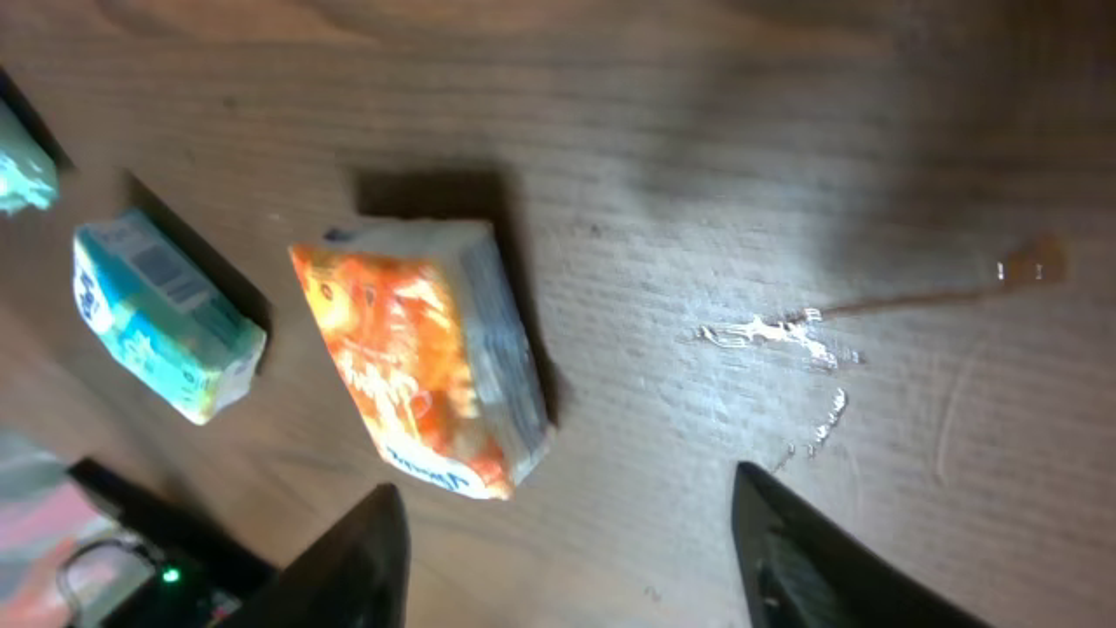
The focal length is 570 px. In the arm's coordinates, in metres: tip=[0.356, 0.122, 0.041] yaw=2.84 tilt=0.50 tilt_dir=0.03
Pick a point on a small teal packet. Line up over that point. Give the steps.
Small teal packet: at (171, 330)
Spot straight below the gripper: (659, 347)
Gap right in the image ≈ -0.172 m
Gap up in the image ≈ -0.037 m (as if seen from straight overhead; perspective puts the point's pixel above the landing spot)
Image right, in the arm's axes = (cos(yaw), sin(yaw)) = (cos(2.84), sin(2.84)) = (-0.955, 0.297)
Image up, in the arm's axes = (-sin(yaw), cos(yaw)) = (-0.297, -0.955)
Move = gap right × image right + gap up × image up = -0.172 × (-0.955, 0.297) + (-0.037) × (-0.297, -0.955) = (0.175, -0.016) m
Goal = tip + move = (0.356, 0.122) + (0.175, -0.016) = (0.531, 0.106) m
Length of the move = √(0.175² + (-0.016)²) = 0.176 m
Lined up to begin with (within 0.02 m)? 0.176 ≥ 0.02, so no
